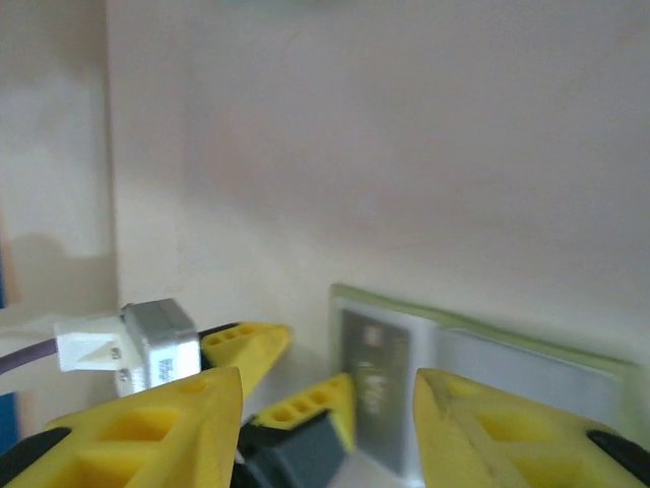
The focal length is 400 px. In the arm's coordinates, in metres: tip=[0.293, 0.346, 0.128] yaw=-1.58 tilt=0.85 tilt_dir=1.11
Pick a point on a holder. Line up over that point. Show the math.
Holder: pixel (508, 346)
Where the gripper would land: (517, 297)
Error right in the image ~ -0.002 m
Error up in the image ~ -0.023 m
Image right, in the arm's axes = (cos(yaw), sin(yaw)) = (cos(-1.58), sin(-1.58)) = (-0.009, -1.000)
Image up, in the arm's axes = (-sin(yaw), cos(yaw)) = (1.000, -0.009)
Move = error right * image right + error up * image up = -0.002 * (-0.009, -1.000) + (-0.023) * (1.000, -0.009) = (-0.023, 0.002) m
Goal = tip + move = (0.293, 0.346) + (-0.023, 0.002) = (0.270, 0.348) m
Distance to move = sqrt((-0.023)**2 + 0.002**2) = 0.023 m
Lined up before the move (within 0.02 m)? 0.023 >= 0.02, so no
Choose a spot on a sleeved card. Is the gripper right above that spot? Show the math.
Sleeved card: pixel (371, 391)
Where the gripper would land: (517, 297)
Error right in the image ~ -0.074 m
Error up in the image ~ -0.070 m
Image right, in the arm's axes = (cos(yaw), sin(yaw)) = (cos(-1.58), sin(-1.58)) = (-0.009, -1.000)
Image up, in the arm's axes = (-sin(yaw), cos(yaw)) = (1.000, -0.009)
Move = error right * image right + error up * image up = -0.074 * (-0.009, -1.000) + (-0.070) * (1.000, -0.009) = (-0.069, 0.075) m
Goal = tip + move = (0.293, 0.346) + (-0.069, 0.075) = (0.224, 0.421) m
Distance to move = sqrt((-0.069)**2 + 0.075**2) = 0.102 m
Lined up (within 0.02 m)? 0.102 >= 0.02, so no
